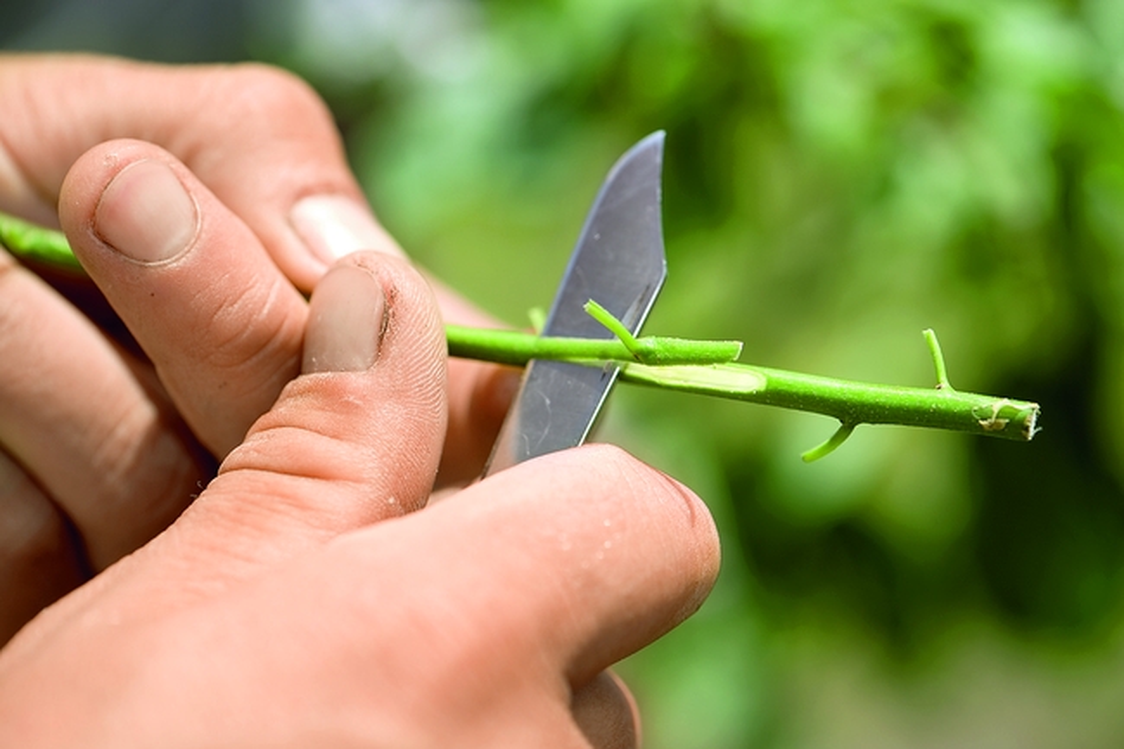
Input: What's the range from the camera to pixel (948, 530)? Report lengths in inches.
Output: 11.7 inches
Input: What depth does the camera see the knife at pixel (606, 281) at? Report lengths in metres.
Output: 0.203 metres
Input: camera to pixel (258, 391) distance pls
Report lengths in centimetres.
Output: 21.4 centimetres
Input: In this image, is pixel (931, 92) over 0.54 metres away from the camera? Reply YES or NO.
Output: NO
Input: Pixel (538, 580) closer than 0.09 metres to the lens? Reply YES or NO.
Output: NO
